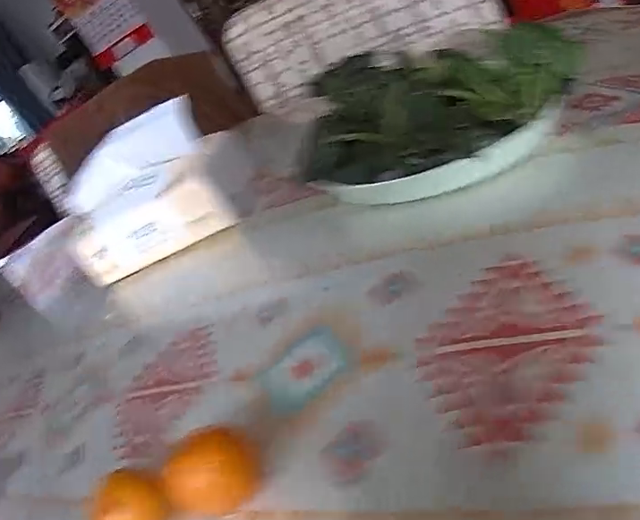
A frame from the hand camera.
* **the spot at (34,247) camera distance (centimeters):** 82.8
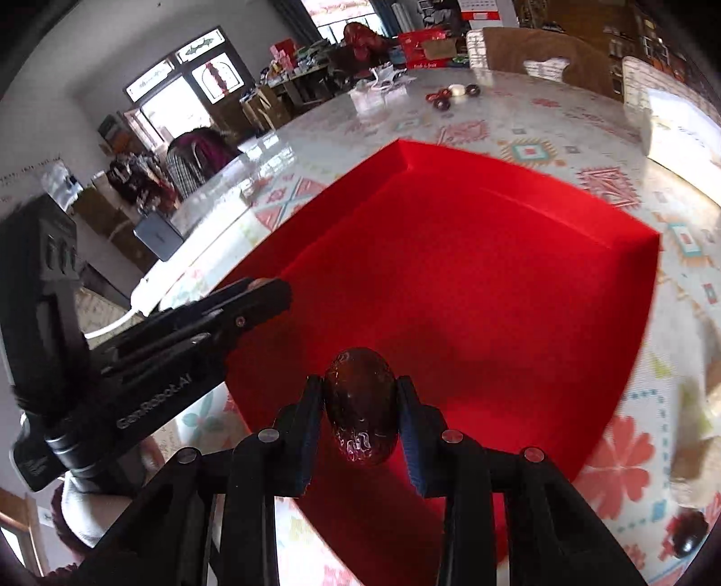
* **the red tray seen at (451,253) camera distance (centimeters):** 17.0
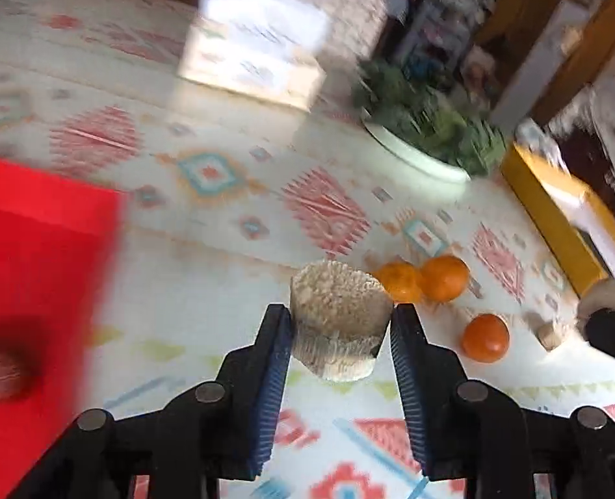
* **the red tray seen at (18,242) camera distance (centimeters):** 17.3
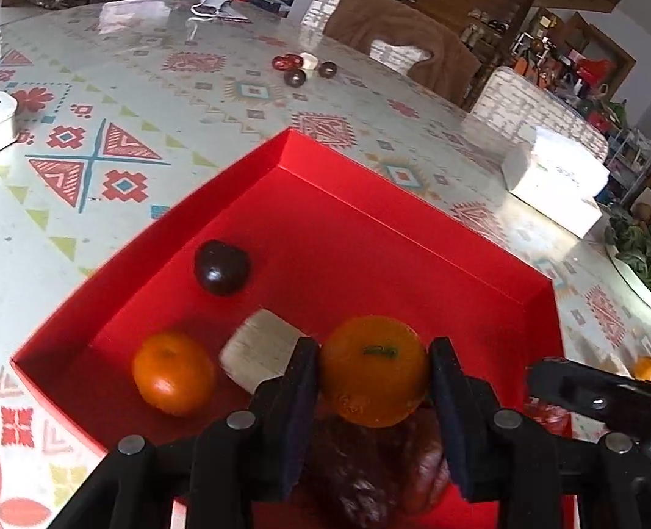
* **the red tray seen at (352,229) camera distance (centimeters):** 25.9
